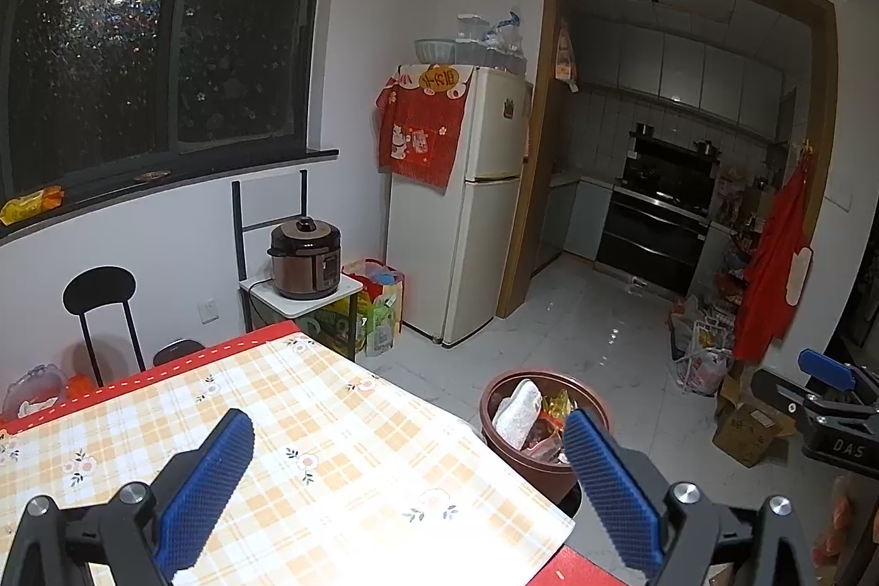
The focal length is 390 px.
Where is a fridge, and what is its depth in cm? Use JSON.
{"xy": [449, 237], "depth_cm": 175.5}
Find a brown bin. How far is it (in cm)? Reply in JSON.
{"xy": [554, 479], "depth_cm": 55.9}
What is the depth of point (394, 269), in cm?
207.6
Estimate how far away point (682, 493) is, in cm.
6.3
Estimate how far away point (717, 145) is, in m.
2.409
